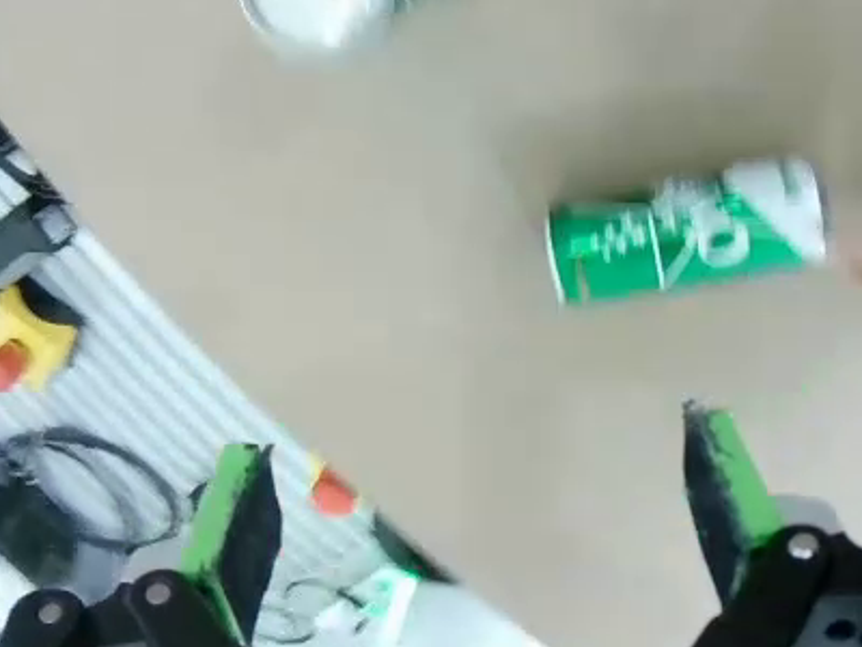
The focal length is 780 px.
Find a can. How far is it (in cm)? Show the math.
Pixel: (746, 221)
Opposite edges: (551, 257), (822, 206)
Apparent span = √((822 − 551)² + (257 − 206)²) = 276 px
Real span ≈ 12.9 cm
Depth = focal length × real span ÷ apparent span = 780 × 12.9 ÷ 276 = 36.5 cm
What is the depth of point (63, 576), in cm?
82.9
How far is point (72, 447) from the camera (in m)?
0.751
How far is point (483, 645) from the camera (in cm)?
68.6
